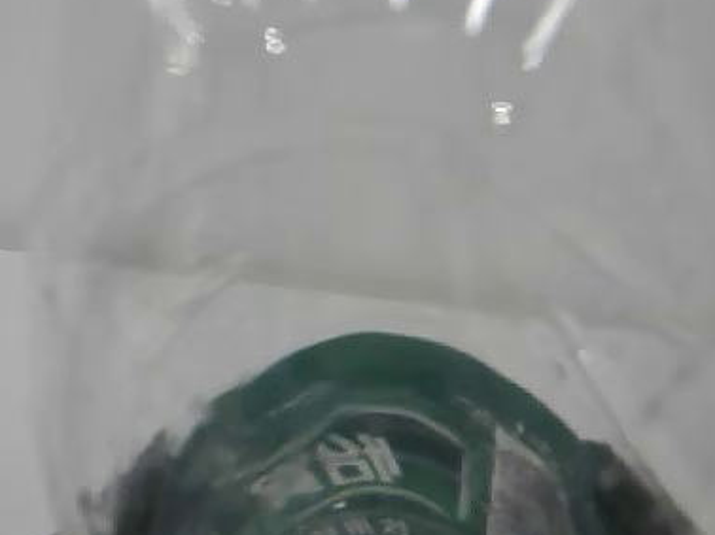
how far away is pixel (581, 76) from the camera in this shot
37.2 centimeters
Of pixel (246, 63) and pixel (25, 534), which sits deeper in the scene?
Pixel (246, 63)
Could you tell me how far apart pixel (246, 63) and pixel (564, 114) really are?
12.9 centimeters
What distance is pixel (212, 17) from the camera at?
37.0 centimeters
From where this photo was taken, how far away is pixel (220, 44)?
37.1 centimeters
